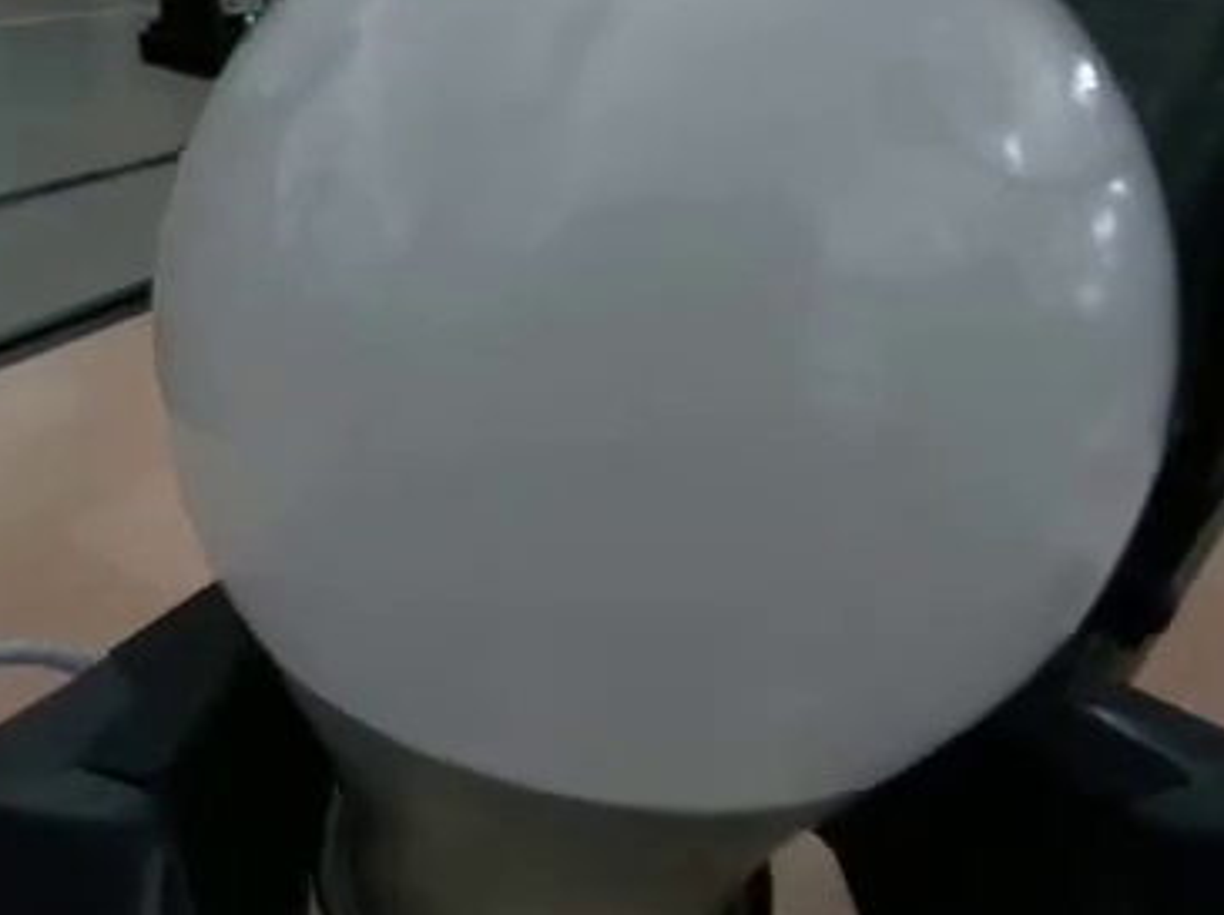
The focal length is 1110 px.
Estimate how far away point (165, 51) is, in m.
0.638
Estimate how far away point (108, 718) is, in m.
0.068
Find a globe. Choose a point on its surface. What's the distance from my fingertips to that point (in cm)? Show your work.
Where the fingertips would meet: at (564, 577), depth ≈ 10.9 cm
Globe: at (665, 316), depth ≈ 5.0 cm
Ahead = object depth - fingertip depth = 5.0 - 10.9 = -5.9 cm
Right of the fingertips ≈ -0.1 cm
Down from the fingertips ≈ -2.2 cm
Total distance = sqrt(ahead^2 + right^2 + down^2) = sqrt((-5.9)^2 + (-0.1)^2 + (-2.2)^2) = 6.3 cm
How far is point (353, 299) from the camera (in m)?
0.056
